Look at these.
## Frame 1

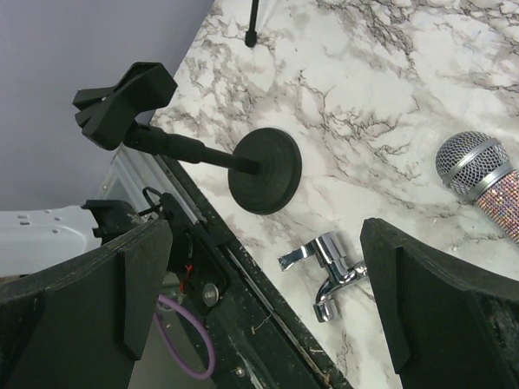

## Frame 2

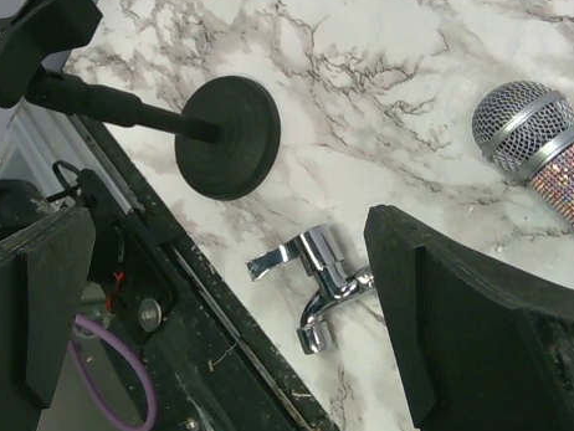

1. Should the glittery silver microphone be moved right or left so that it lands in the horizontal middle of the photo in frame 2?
left
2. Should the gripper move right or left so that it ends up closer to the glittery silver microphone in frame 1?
right
